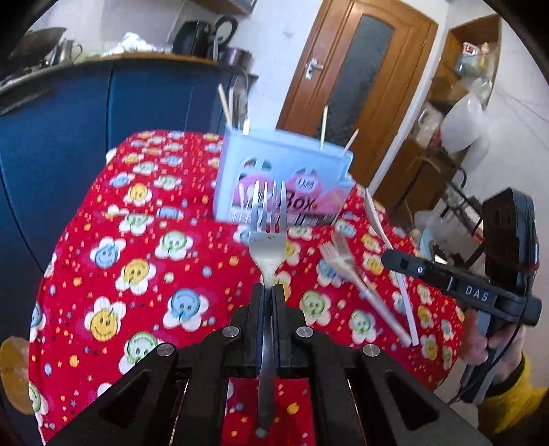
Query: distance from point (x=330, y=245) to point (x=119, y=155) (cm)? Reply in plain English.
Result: Measured in 3D, the distance from point (x=330, y=245) to point (x=119, y=155) is 38.4 centimeters.
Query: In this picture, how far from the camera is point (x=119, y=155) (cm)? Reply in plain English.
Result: Point (x=119, y=155) is at a depth of 29.3 centimeters.
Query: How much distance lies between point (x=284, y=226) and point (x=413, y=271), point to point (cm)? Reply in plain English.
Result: Between point (x=284, y=226) and point (x=413, y=271), the distance is 12.3 centimeters.
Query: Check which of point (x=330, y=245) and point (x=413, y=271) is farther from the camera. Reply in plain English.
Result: In this photo, of point (x=330, y=245) and point (x=413, y=271), the more distant one is point (x=330, y=245).
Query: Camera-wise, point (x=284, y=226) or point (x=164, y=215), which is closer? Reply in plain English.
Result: When point (x=284, y=226) and point (x=164, y=215) are compared by distance to the camera, the closer is point (x=284, y=226).
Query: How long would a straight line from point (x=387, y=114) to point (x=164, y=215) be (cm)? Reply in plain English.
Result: The estimated distance from point (x=164, y=215) to point (x=387, y=114) is 162.7 centimeters.
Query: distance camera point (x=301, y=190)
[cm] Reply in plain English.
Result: Point (x=301, y=190) sits 25.6 centimeters from the camera.
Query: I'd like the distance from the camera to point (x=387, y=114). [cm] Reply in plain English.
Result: The distance from the camera to point (x=387, y=114) comes out to 120.1 centimeters.
